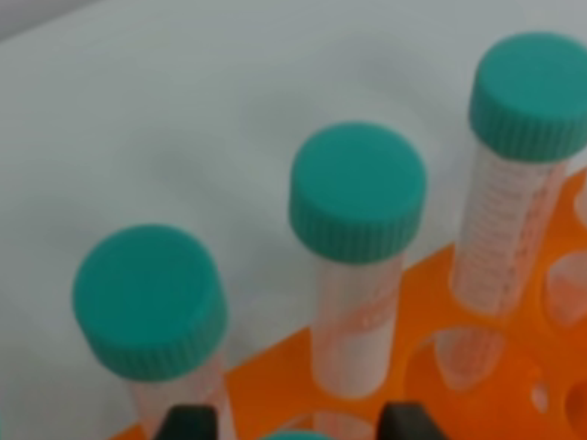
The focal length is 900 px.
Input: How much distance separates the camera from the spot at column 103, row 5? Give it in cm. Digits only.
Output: 33.3
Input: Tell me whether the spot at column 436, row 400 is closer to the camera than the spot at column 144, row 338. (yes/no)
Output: No.
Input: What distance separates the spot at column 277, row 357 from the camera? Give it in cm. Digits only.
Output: 19.0
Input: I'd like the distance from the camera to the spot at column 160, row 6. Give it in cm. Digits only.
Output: 33.3
